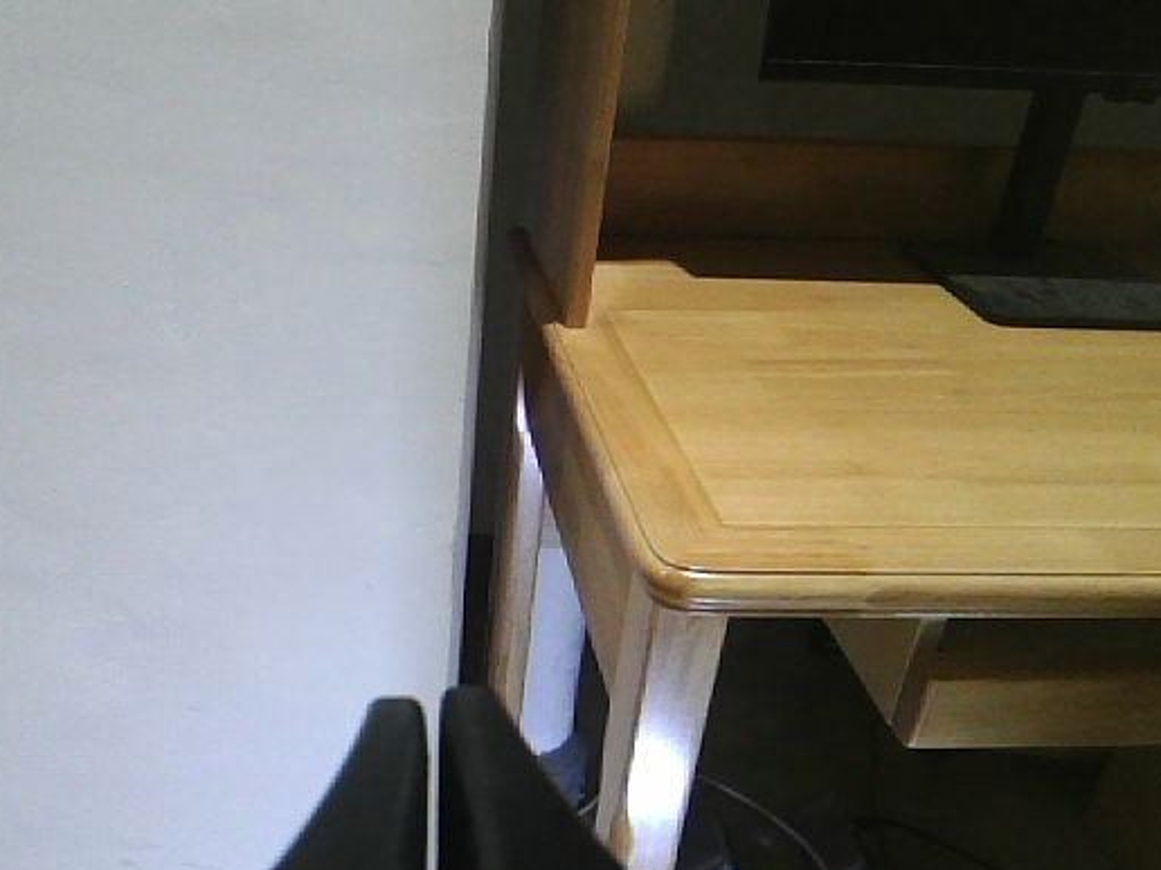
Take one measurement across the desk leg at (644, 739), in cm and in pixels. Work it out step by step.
True size ≈ 5.1 cm
Edge pixels: (606, 731), (699, 751)
Size in the image = √((699 - 606)² + (751 - 731)²) = 95 px
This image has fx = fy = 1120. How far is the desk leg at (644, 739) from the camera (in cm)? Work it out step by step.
Depth = focal length · true size / size in the image = 1120 · 5.1 / 95 = 60.1 cm
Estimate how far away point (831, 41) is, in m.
0.741
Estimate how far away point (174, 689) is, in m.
0.874
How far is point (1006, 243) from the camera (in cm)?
91.2
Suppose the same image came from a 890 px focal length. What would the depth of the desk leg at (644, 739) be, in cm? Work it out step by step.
Depth = focal length · true size / size in the image = 890 · 5.1 / 95 = 47.8 cm
